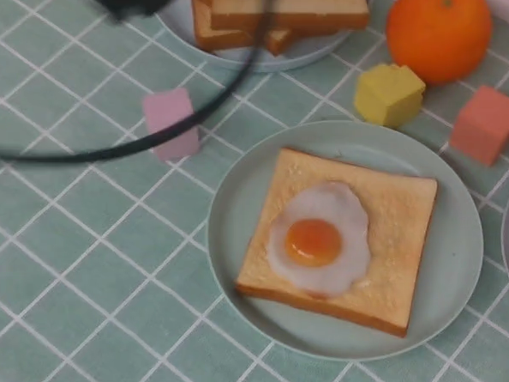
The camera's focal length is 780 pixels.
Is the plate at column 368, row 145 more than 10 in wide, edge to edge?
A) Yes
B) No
B
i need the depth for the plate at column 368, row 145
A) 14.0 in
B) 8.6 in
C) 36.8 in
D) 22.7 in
D
